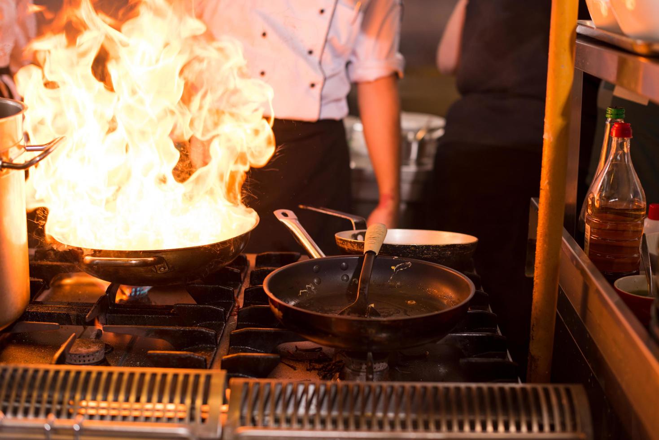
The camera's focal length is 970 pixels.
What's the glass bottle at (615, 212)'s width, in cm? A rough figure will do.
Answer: 9 centimeters
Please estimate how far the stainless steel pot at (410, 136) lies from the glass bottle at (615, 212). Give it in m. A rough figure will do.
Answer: It's about 1.60 meters.
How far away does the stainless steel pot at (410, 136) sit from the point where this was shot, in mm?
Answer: Maybe 3087 millimeters.
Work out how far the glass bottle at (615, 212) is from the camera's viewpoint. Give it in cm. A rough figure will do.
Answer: 152 centimeters or so.
